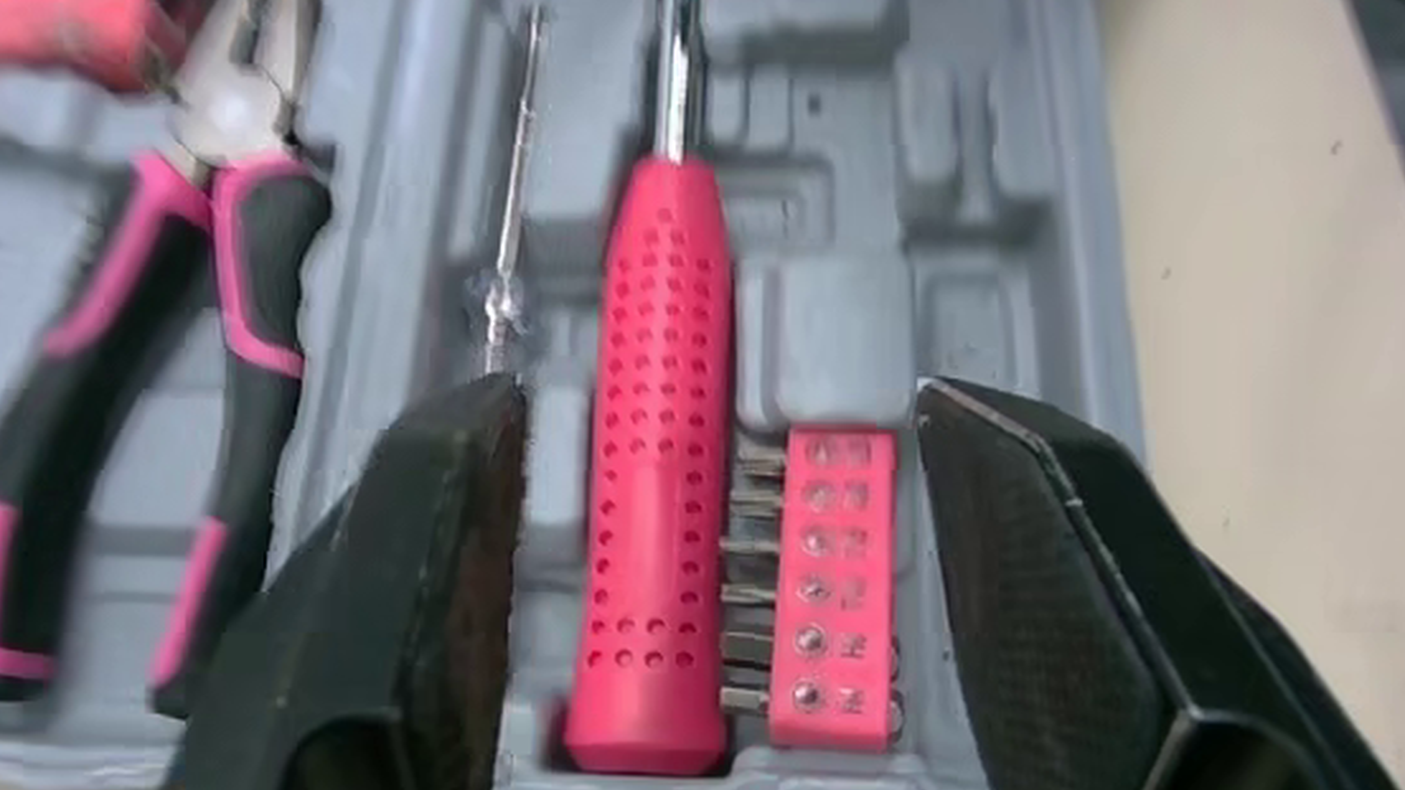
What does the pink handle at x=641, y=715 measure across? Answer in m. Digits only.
0.021
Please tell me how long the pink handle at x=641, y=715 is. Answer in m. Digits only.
0.102
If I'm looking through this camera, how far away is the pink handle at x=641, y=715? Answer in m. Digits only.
0.139
